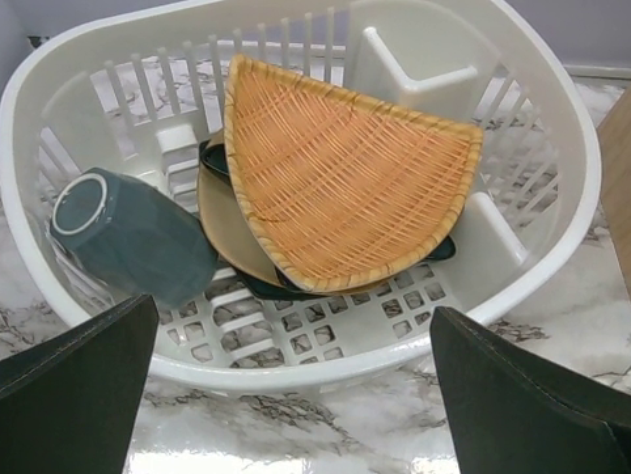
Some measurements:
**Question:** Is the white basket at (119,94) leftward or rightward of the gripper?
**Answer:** It's left for the white basket at (119,94).

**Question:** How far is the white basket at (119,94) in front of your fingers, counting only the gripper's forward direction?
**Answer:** The white basket at (119,94) is 30.3 centimeters ahead.

